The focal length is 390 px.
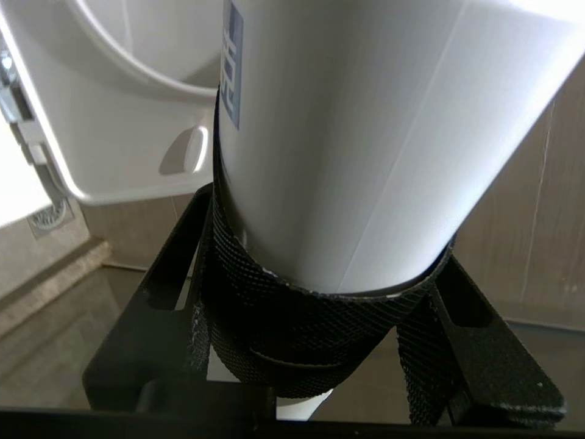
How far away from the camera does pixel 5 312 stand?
0.678 m

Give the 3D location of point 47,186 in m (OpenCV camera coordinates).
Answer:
(-0.250, -0.034, 0.380)

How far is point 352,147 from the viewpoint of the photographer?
57 mm

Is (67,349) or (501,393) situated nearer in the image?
(501,393)

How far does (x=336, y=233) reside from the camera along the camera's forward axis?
6.7 centimetres

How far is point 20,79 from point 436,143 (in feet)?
1.241

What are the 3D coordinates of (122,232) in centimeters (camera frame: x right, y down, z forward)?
(-38.7, 3.0, 85.9)

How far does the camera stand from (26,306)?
0.712 m

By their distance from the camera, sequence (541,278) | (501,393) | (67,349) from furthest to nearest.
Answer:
(67,349)
(541,278)
(501,393)

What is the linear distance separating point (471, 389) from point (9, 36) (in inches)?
15.51

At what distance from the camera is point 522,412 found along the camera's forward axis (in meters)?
0.068

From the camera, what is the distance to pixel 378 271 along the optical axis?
0.074 meters

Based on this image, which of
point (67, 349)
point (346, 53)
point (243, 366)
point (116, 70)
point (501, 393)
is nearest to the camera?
point (346, 53)

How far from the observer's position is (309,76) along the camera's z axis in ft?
0.172

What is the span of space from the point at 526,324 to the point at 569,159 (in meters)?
0.275

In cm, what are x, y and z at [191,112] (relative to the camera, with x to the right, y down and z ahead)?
(-8.1, -8.5, 30.6)

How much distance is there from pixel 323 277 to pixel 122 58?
29.0 cm

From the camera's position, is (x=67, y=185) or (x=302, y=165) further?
(x=67, y=185)

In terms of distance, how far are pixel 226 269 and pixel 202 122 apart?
246 mm

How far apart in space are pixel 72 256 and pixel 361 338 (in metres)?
0.911

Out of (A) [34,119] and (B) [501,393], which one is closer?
(B) [501,393]

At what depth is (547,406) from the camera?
6.9cm

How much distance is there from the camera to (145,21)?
28.8 centimetres
